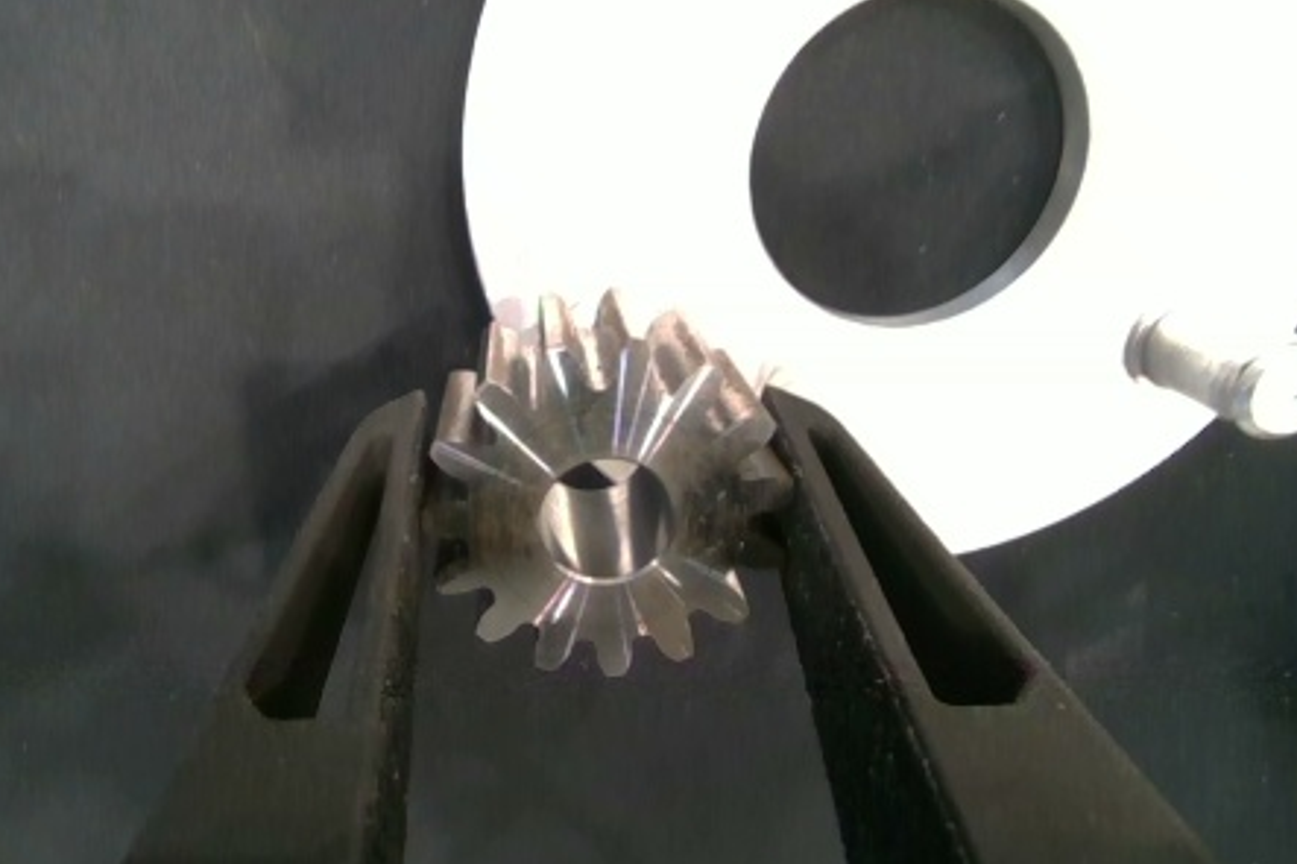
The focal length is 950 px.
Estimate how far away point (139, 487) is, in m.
0.178
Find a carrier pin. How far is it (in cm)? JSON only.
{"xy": [1231, 373], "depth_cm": 13.3}
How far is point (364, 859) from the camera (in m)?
0.066
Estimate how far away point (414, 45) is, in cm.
14.6
